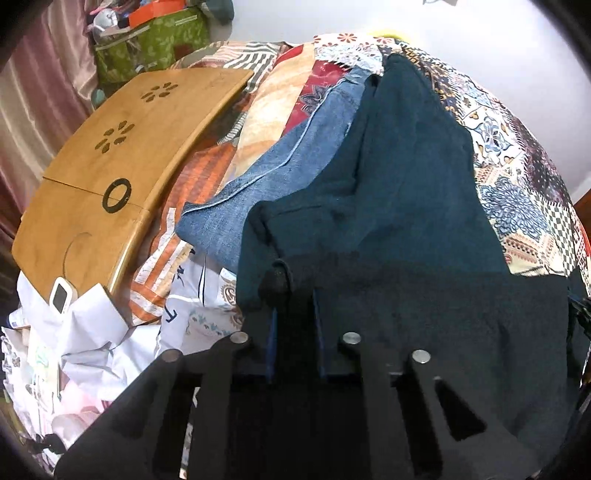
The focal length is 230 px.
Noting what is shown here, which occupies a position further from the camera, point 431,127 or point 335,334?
point 431,127

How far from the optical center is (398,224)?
158mm

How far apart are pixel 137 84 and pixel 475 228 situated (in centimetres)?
65.0

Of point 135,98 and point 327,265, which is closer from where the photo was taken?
point 327,265

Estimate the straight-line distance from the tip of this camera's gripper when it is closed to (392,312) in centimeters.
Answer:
6.3

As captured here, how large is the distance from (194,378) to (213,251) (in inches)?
3.88

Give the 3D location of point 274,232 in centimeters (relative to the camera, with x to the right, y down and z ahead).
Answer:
(-1.2, -0.3, 12.9)

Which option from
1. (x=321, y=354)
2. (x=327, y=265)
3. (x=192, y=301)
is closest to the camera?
(x=321, y=354)

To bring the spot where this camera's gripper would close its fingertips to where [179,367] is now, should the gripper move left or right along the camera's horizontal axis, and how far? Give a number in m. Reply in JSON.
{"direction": "left", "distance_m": 0.038}

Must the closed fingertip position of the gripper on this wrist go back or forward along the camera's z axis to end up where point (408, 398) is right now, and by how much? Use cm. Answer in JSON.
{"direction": "back", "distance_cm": 7.8}

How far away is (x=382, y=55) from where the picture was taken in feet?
0.933

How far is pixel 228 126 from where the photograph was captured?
0.383 meters

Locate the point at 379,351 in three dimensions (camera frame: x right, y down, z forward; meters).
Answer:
(0.029, 0.039, 0.067)

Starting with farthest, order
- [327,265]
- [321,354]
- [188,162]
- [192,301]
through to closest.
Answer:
[188,162] > [192,301] > [327,265] > [321,354]

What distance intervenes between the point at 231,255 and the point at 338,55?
0.365 metres

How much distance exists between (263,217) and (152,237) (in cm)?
17.8

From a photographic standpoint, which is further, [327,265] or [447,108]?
[447,108]

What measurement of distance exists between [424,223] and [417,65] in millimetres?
377

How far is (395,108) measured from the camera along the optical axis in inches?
7.18

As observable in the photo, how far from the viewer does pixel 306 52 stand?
0.320 metres

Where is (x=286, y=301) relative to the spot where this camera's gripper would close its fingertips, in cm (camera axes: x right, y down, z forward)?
(-0.5, -0.3, -1.7)

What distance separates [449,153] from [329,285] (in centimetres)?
21.9

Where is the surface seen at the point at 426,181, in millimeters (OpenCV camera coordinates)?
(119, -52, 179)

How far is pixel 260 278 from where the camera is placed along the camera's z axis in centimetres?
13.3

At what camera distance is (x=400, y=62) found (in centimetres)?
18.4

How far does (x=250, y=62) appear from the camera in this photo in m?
0.436

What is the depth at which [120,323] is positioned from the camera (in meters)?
0.162
